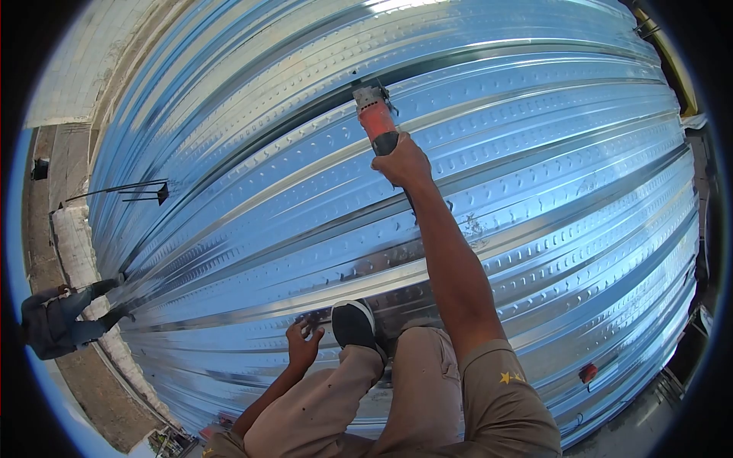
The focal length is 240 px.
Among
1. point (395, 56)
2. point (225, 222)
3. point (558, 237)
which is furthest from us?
point (225, 222)

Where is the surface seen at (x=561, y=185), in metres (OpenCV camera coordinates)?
(0.510, -0.124, 0.439)

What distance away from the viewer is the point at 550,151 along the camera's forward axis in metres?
0.43

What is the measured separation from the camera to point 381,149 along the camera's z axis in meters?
0.43

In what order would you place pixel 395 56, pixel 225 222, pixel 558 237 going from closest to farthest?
pixel 558 237 → pixel 395 56 → pixel 225 222

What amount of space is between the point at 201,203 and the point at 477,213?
0.93m

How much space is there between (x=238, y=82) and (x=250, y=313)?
0.86 metres

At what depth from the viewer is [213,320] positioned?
2.554 feet

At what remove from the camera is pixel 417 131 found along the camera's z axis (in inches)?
18.66

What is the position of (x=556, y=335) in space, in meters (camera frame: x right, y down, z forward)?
(0.558, 0.298, 0.464)

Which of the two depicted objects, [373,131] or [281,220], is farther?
[281,220]

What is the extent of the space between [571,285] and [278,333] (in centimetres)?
92.4

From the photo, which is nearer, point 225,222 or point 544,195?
point 544,195

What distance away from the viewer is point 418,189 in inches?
13.92

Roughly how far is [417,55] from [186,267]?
106.3 cm

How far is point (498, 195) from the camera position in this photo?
19.35 inches

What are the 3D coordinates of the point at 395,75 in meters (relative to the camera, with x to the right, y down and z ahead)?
(0.088, -0.450, 0.553)

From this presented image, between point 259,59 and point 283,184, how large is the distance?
0.52 m

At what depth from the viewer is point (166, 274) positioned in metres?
0.76

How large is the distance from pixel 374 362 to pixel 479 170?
0.52 meters

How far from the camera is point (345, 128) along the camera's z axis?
1.822ft

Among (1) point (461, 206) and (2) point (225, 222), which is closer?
(1) point (461, 206)

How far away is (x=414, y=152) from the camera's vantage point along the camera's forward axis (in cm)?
37.9
